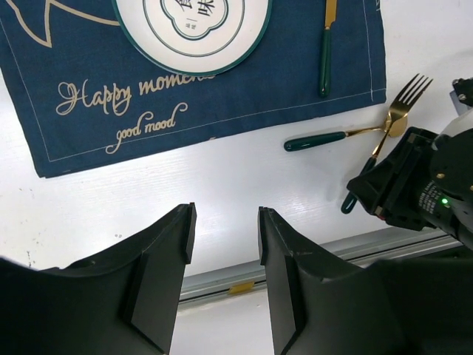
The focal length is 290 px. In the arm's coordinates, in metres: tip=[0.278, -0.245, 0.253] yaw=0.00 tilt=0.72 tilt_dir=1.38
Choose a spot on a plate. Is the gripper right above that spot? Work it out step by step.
Plate: pixel (137, 18)
Where the gripper would land: (203, 160)
Offset right in the picture ~ -0.075 m
Offset up in the picture ~ 0.166 m
Picture right, in the arm's axes = (cos(yaw), sin(yaw)) = (cos(0.00), sin(0.00)) = (1.000, 0.000)
Picture up, in the arm's axes = (-sin(yaw), cos(yaw)) = (0.000, 1.000)
Move = offset right * picture right + offset up * picture up = -0.075 * (1.000, 0.000) + 0.166 * (0.000, 1.000) = (-0.075, 0.166) m
New position = tip + move = (0.278, -0.245) + (-0.075, 0.166) = (0.203, -0.079) m
Distance to move = sqrt((-0.075)**2 + 0.166**2) = 0.182 m
Lined up (within 0.02 m)? 0.182 >= 0.02, so no
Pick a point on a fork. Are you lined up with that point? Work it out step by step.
Fork: pixel (403, 107)
Where the gripper would land: (203, 160)
Offset right in the picture ~ 0.274 m
Offset up in the picture ~ 0.073 m
Picture right, in the arm's axes = (cos(yaw), sin(yaw)) = (cos(0.00), sin(0.00)) = (1.000, 0.000)
Picture up, in the arm's axes = (-sin(yaw), cos(yaw)) = (0.000, 1.000)
Move = offset right * picture right + offset up * picture up = 0.274 * (1.000, 0.000) + 0.073 * (0.000, 1.000) = (0.274, 0.073) m
New position = tip + move = (0.278, -0.245) + (0.274, 0.073) = (0.552, -0.172) m
Distance to move = sqrt(0.274**2 + 0.073**2) = 0.284 m
Lined up (within 0.02 m)? 0.284 >= 0.02, so no
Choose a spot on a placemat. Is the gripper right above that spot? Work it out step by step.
Placemat: pixel (244, 97)
Where the gripper would land: (203, 160)
Offset right in the picture ~ 0.051 m
Offset up in the picture ~ 0.081 m
Picture right, in the arm's axes = (cos(yaw), sin(yaw)) = (cos(0.00), sin(0.00)) = (1.000, 0.000)
Picture up, in the arm's axes = (-sin(yaw), cos(yaw)) = (0.000, 1.000)
Move = offset right * picture right + offset up * picture up = 0.051 * (1.000, 0.000) + 0.081 * (0.000, 1.000) = (0.051, 0.081) m
New position = tip + move = (0.278, -0.245) + (0.051, 0.081) = (0.329, -0.164) m
Distance to move = sqrt(0.051**2 + 0.081**2) = 0.096 m
Lined up (within 0.02 m)? 0.096 >= 0.02, so no
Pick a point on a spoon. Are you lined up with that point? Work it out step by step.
Spoon: pixel (318, 140)
Where the gripper would land: (203, 160)
Offset right in the picture ~ 0.152 m
Offset up in the picture ~ 0.027 m
Picture right, in the arm's axes = (cos(yaw), sin(yaw)) = (cos(0.00), sin(0.00)) = (1.000, 0.000)
Picture up, in the arm's axes = (-sin(yaw), cos(yaw)) = (0.000, 1.000)
Move = offset right * picture right + offset up * picture up = 0.152 * (1.000, 0.000) + 0.027 * (0.000, 1.000) = (0.152, 0.027) m
New position = tip + move = (0.278, -0.245) + (0.152, 0.027) = (0.430, -0.218) m
Distance to move = sqrt(0.152**2 + 0.027**2) = 0.154 m
Lined up (within 0.02 m)? 0.154 >= 0.02, so no
